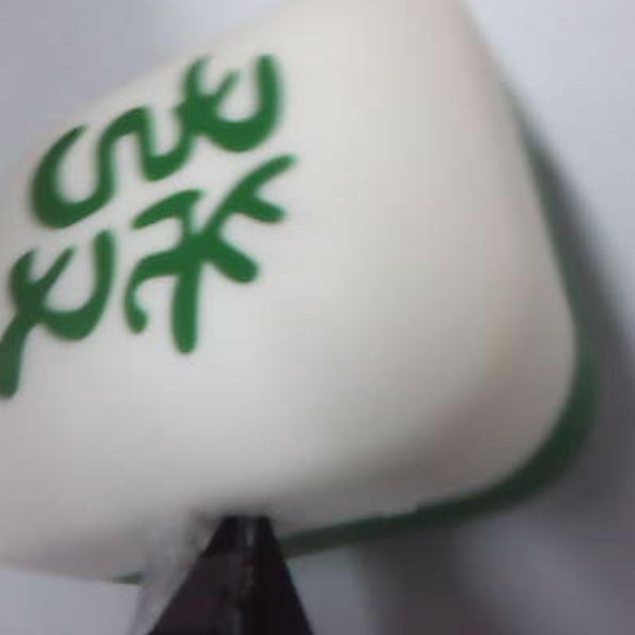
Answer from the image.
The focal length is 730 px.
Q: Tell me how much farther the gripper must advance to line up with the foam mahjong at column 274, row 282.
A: about 22 millimetres
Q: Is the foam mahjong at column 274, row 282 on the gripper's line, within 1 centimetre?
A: no
